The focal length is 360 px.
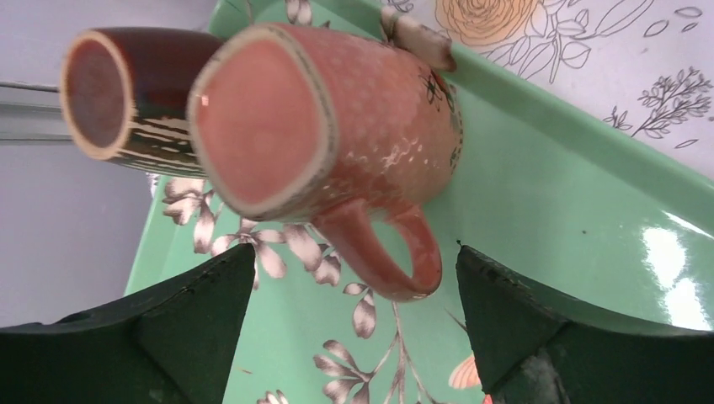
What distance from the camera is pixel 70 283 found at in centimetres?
25.1

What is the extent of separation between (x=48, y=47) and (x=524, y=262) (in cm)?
26.5

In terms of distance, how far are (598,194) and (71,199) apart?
1.052 feet

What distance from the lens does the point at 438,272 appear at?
132 mm

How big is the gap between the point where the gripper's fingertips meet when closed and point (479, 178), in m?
0.060

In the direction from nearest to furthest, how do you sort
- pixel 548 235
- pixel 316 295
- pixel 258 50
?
pixel 258 50 < pixel 548 235 < pixel 316 295

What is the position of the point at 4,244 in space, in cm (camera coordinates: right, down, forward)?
(-22.3, 2.4, 22.5)

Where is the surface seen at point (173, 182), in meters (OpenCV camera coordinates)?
(-0.117, -0.015, 0.226)

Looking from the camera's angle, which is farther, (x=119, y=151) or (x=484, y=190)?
(x=484, y=190)

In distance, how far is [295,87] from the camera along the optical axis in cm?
8.2

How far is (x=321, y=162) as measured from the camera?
81 mm

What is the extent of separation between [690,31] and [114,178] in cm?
34.4

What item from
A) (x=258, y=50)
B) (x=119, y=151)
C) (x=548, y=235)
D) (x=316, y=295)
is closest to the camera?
(x=258, y=50)

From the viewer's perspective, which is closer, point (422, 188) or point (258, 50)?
point (258, 50)

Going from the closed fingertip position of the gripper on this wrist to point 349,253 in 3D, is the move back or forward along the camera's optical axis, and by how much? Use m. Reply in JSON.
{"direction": "back", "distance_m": 0.046}

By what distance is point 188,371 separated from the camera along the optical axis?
92mm

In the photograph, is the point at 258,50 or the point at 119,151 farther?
the point at 119,151

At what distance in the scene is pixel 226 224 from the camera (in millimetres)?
220

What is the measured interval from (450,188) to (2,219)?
0.899 feet

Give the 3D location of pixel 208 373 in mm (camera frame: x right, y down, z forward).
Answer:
(-44, 49, 104)

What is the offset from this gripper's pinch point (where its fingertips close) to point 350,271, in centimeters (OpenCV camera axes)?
(-0.2, 1.5, 3.5)

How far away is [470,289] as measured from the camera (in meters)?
0.129

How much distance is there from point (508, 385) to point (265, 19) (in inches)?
7.36

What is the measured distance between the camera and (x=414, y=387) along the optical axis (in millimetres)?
178

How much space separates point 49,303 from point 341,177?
10.38 inches

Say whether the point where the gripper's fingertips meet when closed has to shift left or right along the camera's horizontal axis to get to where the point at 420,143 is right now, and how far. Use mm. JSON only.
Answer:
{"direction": "right", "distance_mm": 21}

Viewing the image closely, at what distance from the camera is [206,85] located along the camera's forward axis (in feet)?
0.304
